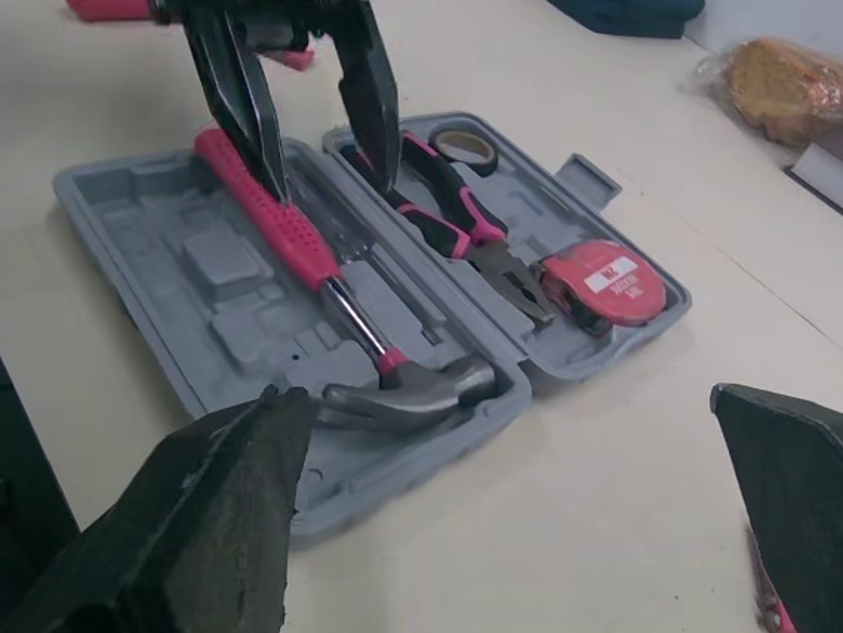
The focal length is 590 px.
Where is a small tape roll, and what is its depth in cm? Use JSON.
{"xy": [462, 141], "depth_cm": 39.2}
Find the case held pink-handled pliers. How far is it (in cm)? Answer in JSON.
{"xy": [476, 232], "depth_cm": 31.3}
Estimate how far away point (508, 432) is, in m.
0.26
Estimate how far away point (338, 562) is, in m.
0.20
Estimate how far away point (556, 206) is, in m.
0.36
